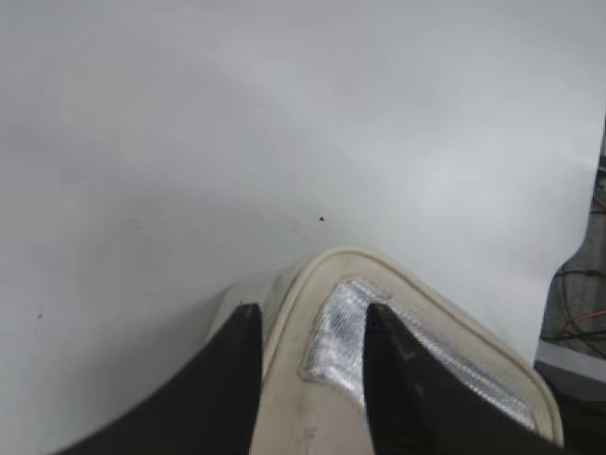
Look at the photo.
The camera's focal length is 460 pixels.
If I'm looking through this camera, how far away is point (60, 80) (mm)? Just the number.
315
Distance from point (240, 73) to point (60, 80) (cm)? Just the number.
12.2
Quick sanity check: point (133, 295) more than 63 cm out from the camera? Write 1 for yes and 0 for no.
0
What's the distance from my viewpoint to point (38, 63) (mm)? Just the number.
313
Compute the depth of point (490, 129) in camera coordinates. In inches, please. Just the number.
15.7
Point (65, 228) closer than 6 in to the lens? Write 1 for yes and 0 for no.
0
